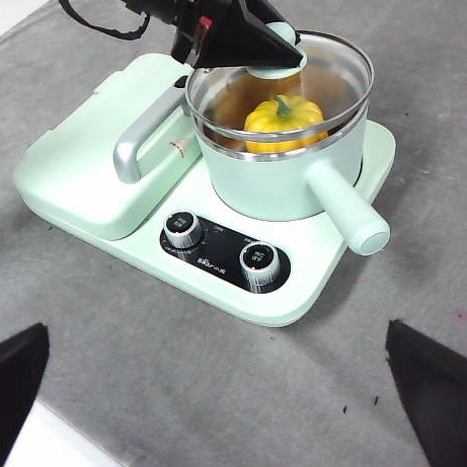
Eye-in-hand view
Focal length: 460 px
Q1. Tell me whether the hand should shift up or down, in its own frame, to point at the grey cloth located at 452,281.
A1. In the gripper's frame, pointing straight at the grey cloth located at 452,281 requires the gripper to move down.

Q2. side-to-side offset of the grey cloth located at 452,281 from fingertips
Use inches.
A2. Roughly 8.4 in right for the grey cloth located at 452,281.

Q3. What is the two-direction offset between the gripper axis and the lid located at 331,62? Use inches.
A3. The alignment correction needed for the lid located at 331,62 in the gripper's own frame is 4.1 in right and 2.4 in up.

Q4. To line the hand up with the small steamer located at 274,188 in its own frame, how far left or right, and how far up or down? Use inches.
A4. To center the small steamer located at 274,188 on the tool axis, the gripper moves 1.9 in right and 1.5 in down.

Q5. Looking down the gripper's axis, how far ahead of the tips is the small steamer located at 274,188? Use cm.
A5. 27.3 cm forward.

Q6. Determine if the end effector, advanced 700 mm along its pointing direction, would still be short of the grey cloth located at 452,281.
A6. nope

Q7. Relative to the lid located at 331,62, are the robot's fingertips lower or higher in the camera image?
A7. In the camera image, the robot's fingertips appear lower than the lid located at 331,62.

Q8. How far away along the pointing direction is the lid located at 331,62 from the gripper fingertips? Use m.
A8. I'd say 0.338 m.

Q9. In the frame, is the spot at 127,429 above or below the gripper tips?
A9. The spot at 127,429 appears below the gripper tips in the frame.

